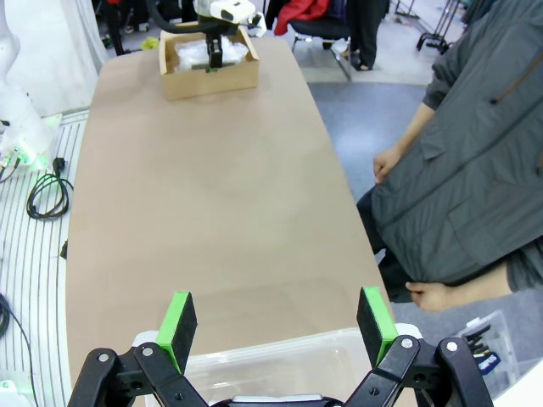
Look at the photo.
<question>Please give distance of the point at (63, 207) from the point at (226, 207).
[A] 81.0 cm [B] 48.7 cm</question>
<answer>[B]</answer>
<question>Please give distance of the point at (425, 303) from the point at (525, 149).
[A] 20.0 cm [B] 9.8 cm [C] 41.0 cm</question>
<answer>[C]</answer>
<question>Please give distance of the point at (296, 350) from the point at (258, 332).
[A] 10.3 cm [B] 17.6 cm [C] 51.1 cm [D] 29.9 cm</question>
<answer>[A]</answer>
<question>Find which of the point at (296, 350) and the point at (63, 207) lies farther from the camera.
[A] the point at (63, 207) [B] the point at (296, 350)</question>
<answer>[A]</answer>
